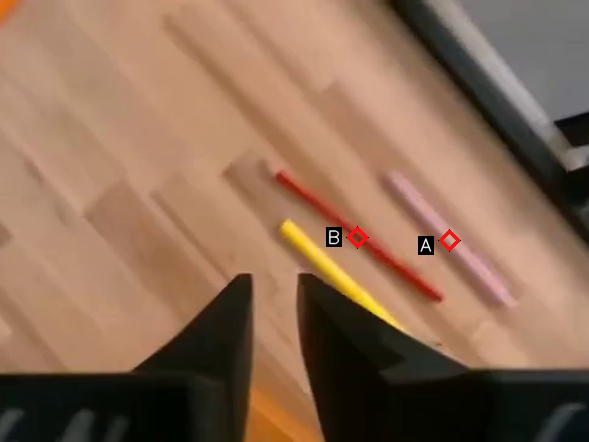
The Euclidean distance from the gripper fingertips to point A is 253 mm.
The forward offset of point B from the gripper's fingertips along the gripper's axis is 181 mm.
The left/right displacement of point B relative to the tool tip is 77 mm right.
